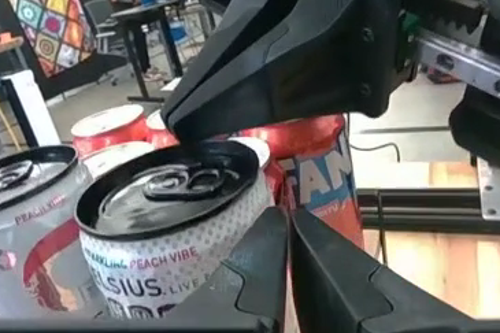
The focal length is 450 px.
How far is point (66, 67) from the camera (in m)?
5.323
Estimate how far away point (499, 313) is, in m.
0.417
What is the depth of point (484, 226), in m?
0.517
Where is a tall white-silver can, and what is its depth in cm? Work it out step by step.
Location: (170, 217)
Edge pixels: (86, 264), (268, 186)
Apparent span = √((268 - 86)² + (264 - 186)²) = 198 px
Actual span ≈ 5.8 cm
Distance from the camera = focal length · actual span / apparent span = 450 · 5.8 / 198 = 13.2 cm
